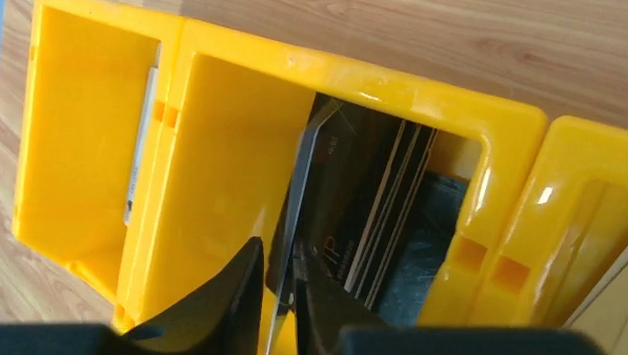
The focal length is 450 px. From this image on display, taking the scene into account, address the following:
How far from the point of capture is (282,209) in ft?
0.722

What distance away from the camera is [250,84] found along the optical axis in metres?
0.175

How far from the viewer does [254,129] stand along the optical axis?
187 mm

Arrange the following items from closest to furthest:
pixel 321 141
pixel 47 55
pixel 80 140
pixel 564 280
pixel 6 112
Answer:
pixel 564 280 < pixel 321 141 < pixel 47 55 < pixel 80 140 < pixel 6 112

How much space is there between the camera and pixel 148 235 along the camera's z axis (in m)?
0.169

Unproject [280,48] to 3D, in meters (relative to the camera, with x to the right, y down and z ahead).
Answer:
(-0.010, -0.037, 0.132)

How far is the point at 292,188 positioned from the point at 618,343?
13.4 cm

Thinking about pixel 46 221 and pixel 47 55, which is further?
pixel 46 221

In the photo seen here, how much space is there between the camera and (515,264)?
96 millimetres

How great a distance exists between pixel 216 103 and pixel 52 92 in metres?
0.124

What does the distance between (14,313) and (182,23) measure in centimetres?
44.1

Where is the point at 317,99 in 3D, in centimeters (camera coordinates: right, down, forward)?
(0.1, -3.5, 20.7)

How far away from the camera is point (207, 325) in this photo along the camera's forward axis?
77 mm

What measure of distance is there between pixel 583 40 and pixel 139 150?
235 mm

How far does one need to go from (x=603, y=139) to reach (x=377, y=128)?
0.100 meters

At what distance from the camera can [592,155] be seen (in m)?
0.088

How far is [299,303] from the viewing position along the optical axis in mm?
94

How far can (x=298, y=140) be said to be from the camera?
212 mm

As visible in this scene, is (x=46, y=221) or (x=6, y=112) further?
(x=6, y=112)

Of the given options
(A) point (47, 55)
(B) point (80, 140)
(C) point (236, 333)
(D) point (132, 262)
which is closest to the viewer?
(C) point (236, 333)

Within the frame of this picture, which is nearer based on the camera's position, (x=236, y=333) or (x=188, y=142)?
(x=236, y=333)

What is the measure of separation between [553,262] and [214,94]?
120mm

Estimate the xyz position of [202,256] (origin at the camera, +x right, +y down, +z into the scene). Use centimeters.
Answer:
(-4.8, 3.4, 19.1)
